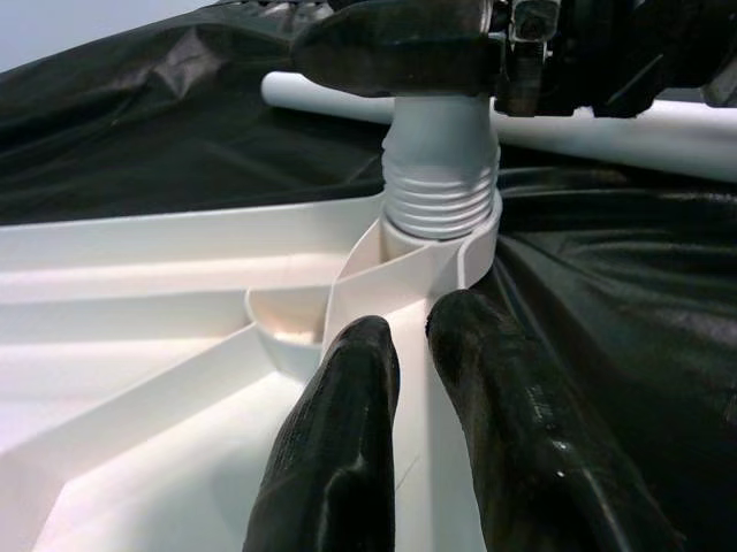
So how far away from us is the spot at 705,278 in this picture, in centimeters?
19.1 cm
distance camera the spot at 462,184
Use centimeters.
18.7 cm
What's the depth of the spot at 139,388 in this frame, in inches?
6.4 in
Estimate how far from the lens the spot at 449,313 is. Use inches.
3.5 in
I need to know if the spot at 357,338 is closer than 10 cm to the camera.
Yep
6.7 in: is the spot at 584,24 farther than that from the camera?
Nope
